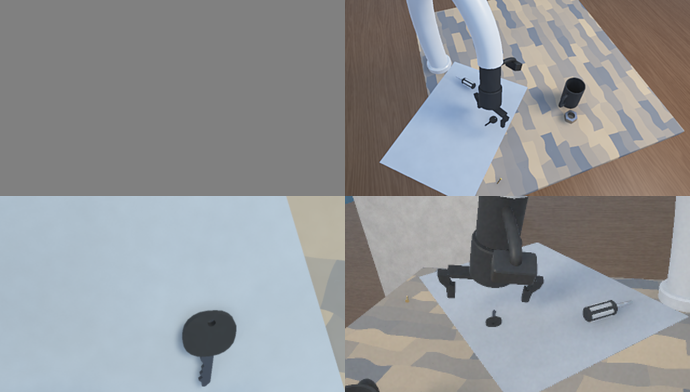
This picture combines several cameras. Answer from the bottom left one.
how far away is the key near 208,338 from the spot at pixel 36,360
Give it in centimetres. 8.0 cm.
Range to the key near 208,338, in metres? 0.184 m.
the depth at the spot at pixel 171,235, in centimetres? 15.3 cm.
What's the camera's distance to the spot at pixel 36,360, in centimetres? 17.9 cm.
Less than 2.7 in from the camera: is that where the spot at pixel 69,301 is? No.
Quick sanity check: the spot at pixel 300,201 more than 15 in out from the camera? No.
